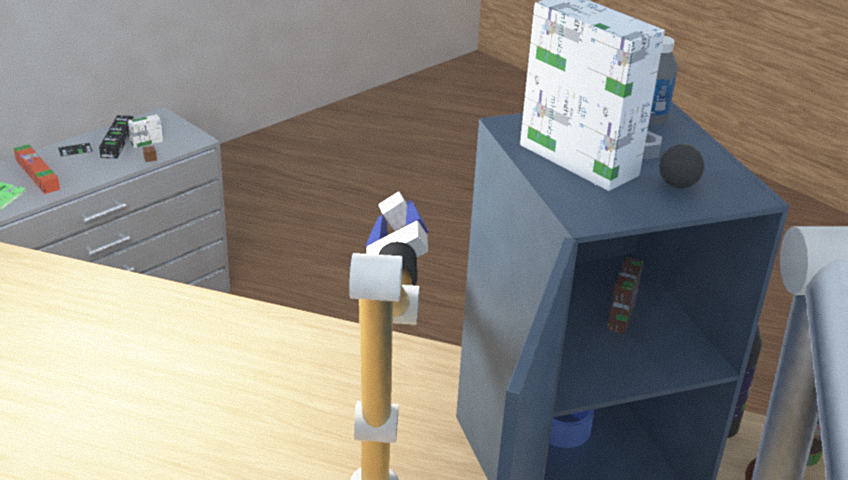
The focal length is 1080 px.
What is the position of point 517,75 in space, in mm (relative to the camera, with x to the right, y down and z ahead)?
(412, -724, 4762)

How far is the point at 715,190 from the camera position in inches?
54.45

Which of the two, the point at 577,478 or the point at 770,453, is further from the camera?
the point at 577,478

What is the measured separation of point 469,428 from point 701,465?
0.371 m

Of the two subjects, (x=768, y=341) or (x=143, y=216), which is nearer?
(x=143, y=216)

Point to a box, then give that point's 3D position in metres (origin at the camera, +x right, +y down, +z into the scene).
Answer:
[590, 89], at (0.205, -0.185, 1.332)

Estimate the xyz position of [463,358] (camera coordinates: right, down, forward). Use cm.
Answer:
(6.4, 19.1, 174.7)

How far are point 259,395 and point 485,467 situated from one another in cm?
41.6

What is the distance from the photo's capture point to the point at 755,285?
1.441 metres

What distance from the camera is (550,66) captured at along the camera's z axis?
1.369 meters

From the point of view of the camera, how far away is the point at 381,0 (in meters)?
4.411

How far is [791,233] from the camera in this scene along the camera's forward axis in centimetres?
134.2

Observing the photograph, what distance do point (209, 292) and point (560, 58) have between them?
100.3 cm

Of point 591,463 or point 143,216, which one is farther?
point 143,216

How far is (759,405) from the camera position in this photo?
9.881 feet

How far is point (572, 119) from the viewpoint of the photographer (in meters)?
1.373

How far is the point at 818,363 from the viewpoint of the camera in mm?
1221

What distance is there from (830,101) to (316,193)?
72.31 inches
